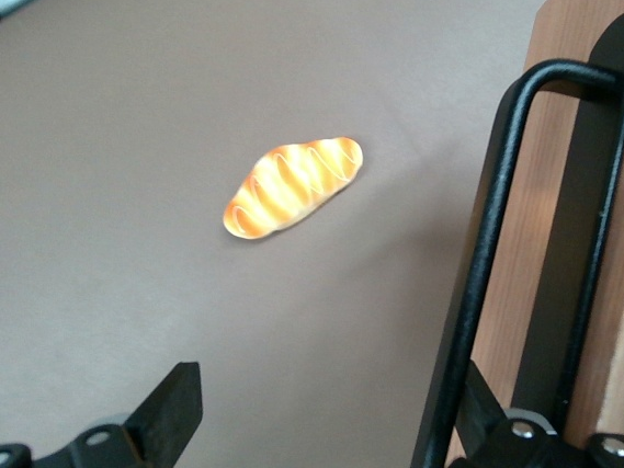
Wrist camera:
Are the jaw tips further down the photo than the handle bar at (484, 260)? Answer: Yes.
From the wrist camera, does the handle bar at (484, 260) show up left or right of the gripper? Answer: Right.
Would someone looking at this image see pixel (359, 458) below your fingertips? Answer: Yes.
